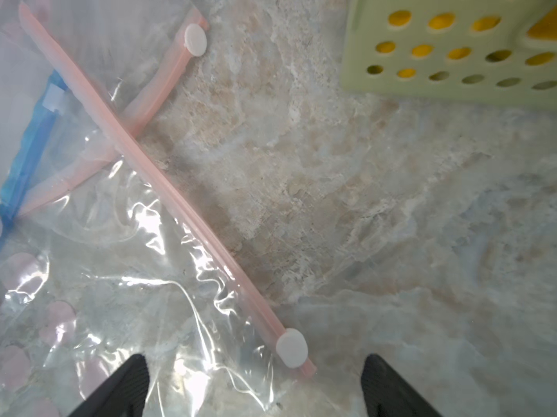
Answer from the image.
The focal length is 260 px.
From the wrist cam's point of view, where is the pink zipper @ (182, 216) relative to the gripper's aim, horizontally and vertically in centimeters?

left 4.2 cm and up 2.5 cm

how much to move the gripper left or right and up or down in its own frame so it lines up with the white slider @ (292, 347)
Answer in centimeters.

right 1.8 cm and down 3.2 cm

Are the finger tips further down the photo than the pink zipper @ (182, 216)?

yes

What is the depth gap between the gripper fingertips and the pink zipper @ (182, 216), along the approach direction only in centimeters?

6.7 cm

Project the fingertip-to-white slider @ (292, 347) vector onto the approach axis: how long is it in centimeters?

3.5 cm

